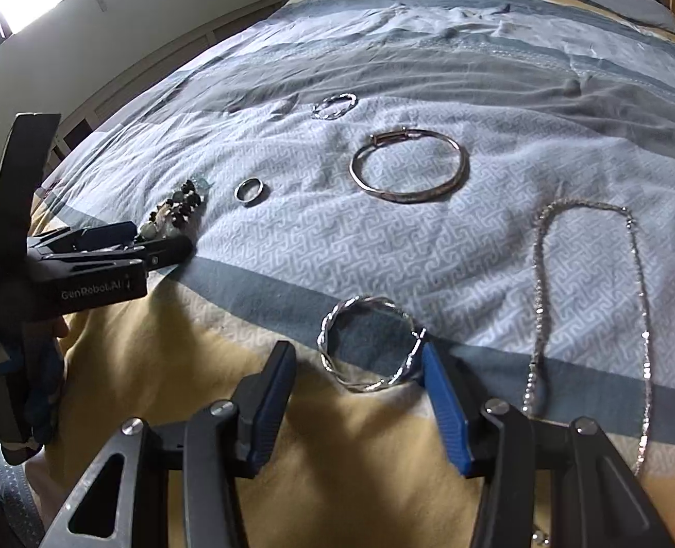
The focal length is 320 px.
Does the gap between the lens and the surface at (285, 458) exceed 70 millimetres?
Yes.
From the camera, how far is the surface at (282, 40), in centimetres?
51.1 centimetres.
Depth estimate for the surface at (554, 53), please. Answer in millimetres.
260 millimetres.
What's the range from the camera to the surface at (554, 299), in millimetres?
108 millimetres.
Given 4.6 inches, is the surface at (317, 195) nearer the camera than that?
No.
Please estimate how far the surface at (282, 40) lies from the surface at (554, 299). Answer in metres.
0.665 metres.
